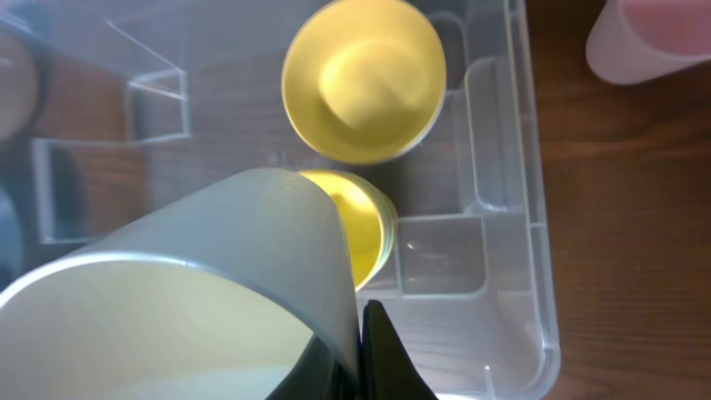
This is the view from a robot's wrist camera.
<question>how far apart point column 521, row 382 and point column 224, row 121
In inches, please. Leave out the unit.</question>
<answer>12.9</answer>
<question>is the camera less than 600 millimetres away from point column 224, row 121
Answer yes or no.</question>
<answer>yes</answer>
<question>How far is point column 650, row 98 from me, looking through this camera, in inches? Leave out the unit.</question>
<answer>10.6</answer>
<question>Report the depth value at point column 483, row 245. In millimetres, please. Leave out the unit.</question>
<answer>301</answer>
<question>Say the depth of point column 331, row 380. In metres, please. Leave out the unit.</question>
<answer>0.063</answer>
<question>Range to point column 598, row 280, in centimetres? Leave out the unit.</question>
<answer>27.9</answer>
